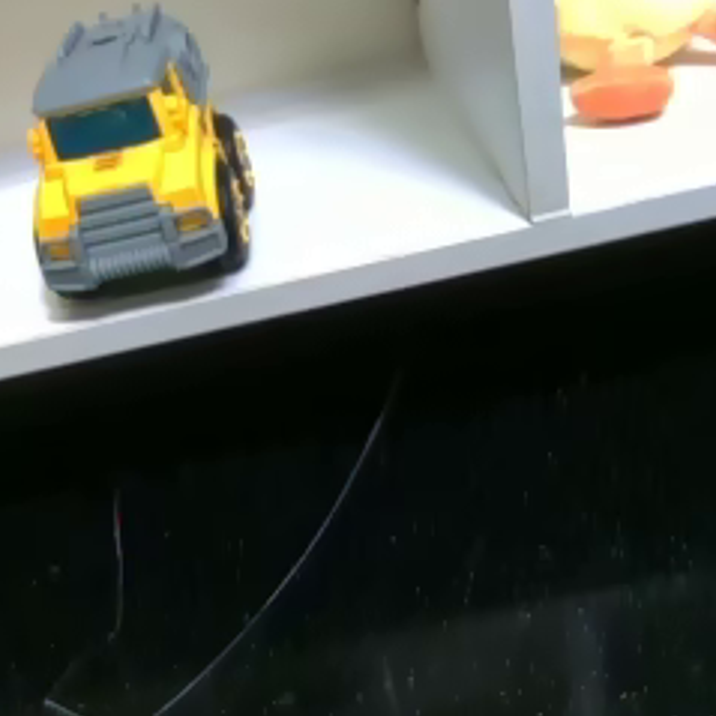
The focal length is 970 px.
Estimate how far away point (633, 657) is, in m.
0.270
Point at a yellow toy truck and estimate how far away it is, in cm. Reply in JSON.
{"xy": [145, 196], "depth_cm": 28.0}
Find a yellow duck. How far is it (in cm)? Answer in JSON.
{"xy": [639, 1], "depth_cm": 33.6}
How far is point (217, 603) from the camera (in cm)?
32.2
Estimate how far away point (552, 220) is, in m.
0.293
